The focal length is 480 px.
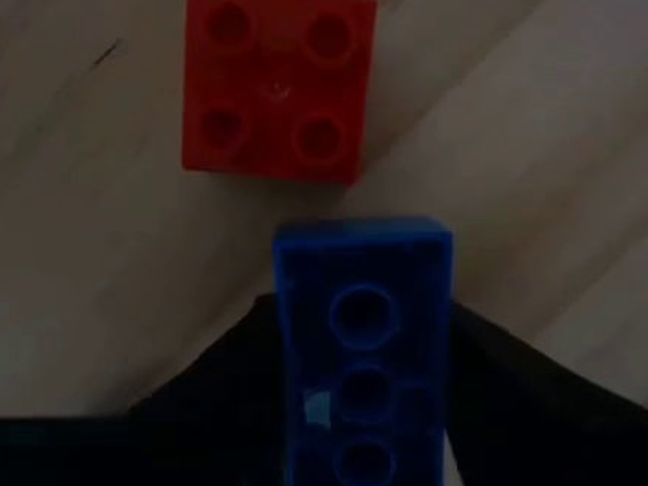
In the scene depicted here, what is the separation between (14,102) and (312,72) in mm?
64

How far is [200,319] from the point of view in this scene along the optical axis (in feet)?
0.360

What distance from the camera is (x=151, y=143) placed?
0.101m

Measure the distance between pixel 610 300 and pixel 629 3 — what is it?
65mm

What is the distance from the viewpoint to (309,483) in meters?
0.091

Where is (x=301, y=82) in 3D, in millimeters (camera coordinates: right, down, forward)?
(-4, -27, 80)

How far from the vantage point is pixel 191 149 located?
82mm

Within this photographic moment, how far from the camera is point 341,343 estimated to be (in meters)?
0.084

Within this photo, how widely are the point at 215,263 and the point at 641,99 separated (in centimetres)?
9.9

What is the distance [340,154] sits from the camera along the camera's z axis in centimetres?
8.3

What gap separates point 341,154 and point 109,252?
0.189ft

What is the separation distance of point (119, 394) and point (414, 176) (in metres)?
0.085

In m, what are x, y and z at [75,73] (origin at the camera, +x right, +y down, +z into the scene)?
(-0.051, -0.034, 0.097)

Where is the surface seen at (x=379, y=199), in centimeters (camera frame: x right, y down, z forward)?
(1.2, -1.0, 10.5)

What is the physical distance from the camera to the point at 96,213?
0.103 metres

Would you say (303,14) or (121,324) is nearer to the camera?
(303,14)

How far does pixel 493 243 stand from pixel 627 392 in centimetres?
5.3

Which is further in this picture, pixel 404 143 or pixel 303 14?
pixel 404 143

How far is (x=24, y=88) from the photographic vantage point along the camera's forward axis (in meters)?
0.097

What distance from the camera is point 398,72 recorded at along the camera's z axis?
0.100 meters
